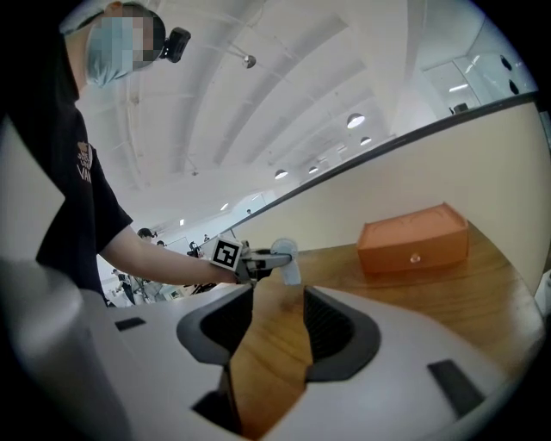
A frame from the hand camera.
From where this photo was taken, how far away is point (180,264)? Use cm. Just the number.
24.6
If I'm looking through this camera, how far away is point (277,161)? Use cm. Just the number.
549.5
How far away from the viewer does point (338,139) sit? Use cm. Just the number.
497.9
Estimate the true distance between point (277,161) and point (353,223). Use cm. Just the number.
574.2
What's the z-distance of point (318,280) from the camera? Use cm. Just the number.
34.5
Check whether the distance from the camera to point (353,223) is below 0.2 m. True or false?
false
